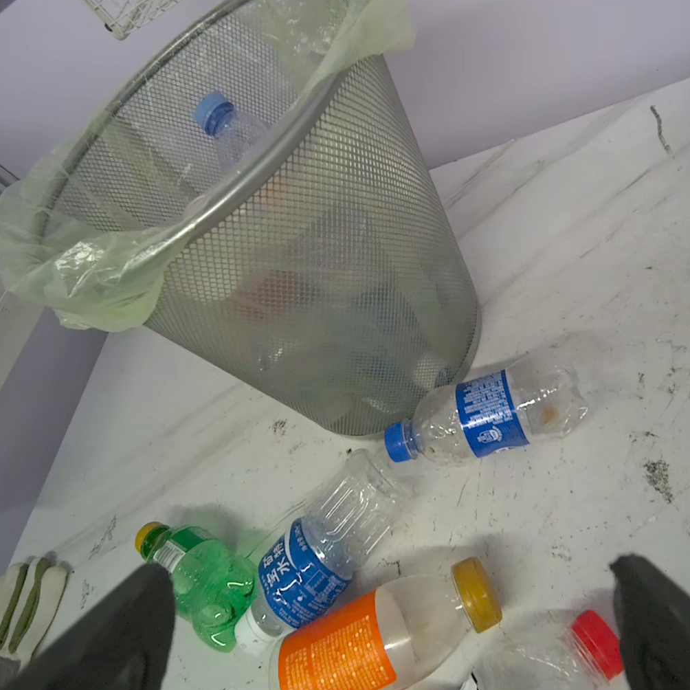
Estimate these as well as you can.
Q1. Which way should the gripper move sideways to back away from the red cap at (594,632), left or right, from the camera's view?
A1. left

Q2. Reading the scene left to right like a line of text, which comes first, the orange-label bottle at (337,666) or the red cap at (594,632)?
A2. the orange-label bottle

